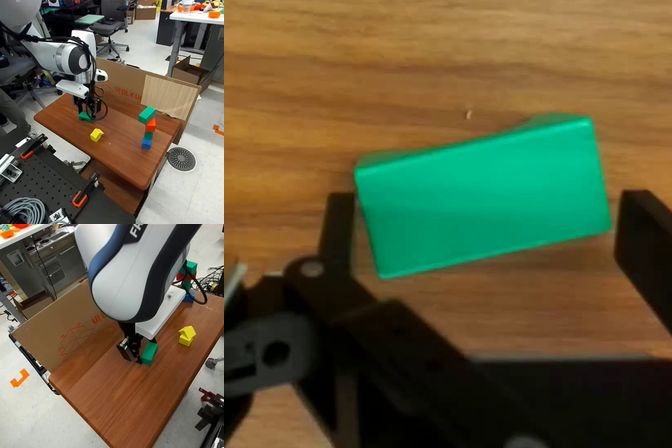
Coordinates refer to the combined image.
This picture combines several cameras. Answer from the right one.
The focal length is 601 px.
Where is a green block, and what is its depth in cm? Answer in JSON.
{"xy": [487, 203], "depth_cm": 15.5}
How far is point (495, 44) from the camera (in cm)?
18.0
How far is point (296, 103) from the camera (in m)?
0.18
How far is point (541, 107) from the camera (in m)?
0.18
